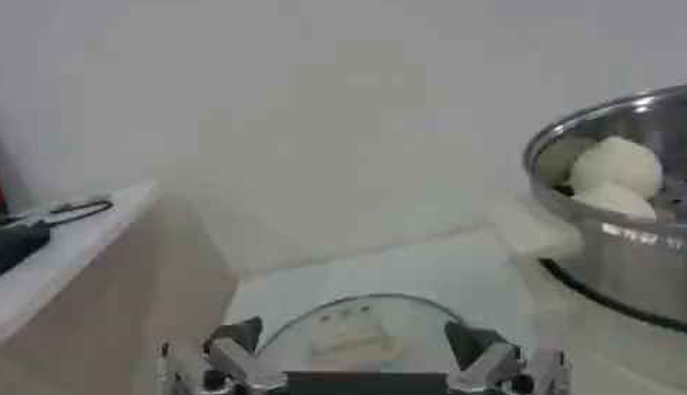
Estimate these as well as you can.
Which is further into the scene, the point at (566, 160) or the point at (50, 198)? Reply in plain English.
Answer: The point at (50, 198) is deeper.
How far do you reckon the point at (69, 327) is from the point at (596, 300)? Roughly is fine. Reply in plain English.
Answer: Straight line: 91 cm.
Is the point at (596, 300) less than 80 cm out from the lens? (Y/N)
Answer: Y
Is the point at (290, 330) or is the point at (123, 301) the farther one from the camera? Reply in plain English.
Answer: The point at (123, 301) lies farther out.
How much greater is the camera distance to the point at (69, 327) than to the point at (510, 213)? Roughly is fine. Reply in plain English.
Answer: Roughly 50 cm farther from the camera.
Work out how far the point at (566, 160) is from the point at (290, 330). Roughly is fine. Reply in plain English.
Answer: Roughly 40 cm.
